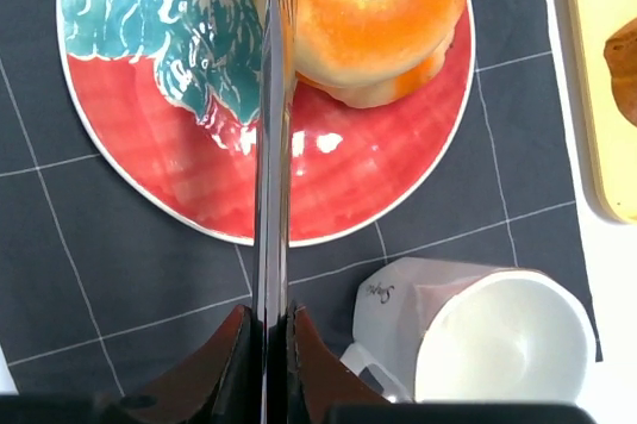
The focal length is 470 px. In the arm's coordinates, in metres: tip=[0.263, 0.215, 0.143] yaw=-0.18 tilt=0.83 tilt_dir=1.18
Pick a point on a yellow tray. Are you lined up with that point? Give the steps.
Yellow tray: at (630, 156)
Going straight down, the gripper lands at: (271, 316)
Gap right in the picture ≈ 0.271 m
Gap up in the picture ≈ 0.079 m
Picture right, in the arm's axes = (cos(yaw), sin(yaw)) = (cos(-0.18), sin(-0.18)) = (0.984, -0.179)
Picture up, in the arm's axes = (-sin(yaw), cos(yaw)) = (0.179, 0.984)
Move = gap right × picture right + gap up × picture up = 0.271 × (0.984, -0.179) + 0.079 × (0.179, 0.984) = (0.281, 0.029) m
New position = tip + move = (0.263, 0.215) + (0.281, 0.029) = (0.544, 0.244) m
Length of the move = √(0.281² + 0.029²) = 0.282 m
Lined up (within 0.02 m)? 0.282 ≥ 0.02, so no
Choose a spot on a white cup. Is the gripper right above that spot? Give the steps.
White cup: at (493, 351)
Going straight down, the gripper lands at: (271, 316)
Gap right in the picture ≈ 0.118 m
Gap up in the picture ≈ -0.031 m
Picture right, in the arm's axes = (cos(yaw), sin(yaw)) = (cos(-0.18), sin(-0.18)) = (0.984, -0.179)
Picture up, in the arm's axes = (-sin(yaw), cos(yaw)) = (0.179, 0.984)
Move = gap right × picture right + gap up × picture up = 0.118 × (0.984, -0.179) + (-0.031) × (0.179, 0.984) = (0.111, -0.052) m
New position = tip + move = (0.263, 0.215) + (0.111, -0.052) = (0.374, 0.163) m
Length of the move = √(0.111² + (-0.052)²) = 0.123 m
Lined up (within 0.02 m)? 0.123 ≥ 0.02, so no
